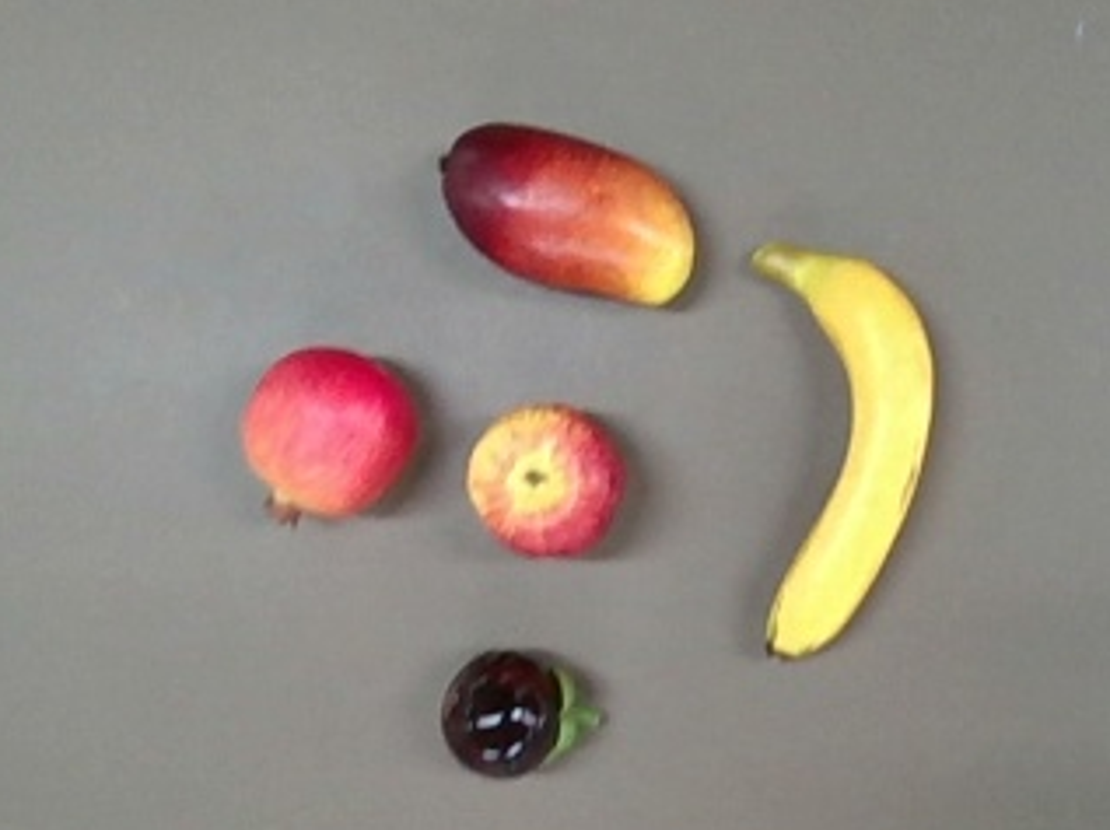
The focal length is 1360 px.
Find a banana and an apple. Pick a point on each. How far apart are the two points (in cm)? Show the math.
Banana: at (863, 313), depth ≈ 59.9 cm
Apple: at (544, 464), depth ≈ 60.5 cm
Offset across the image ≈ 15.5 cm
Depth offset = 60.5 − 59.9 = 0.6 cm
Total distance = √(offset across the image² + depth offset²) = √(15.5² + 0.6²) = 15.5 cm
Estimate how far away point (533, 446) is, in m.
0.604
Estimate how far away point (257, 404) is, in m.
0.621
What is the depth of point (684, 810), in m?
0.677
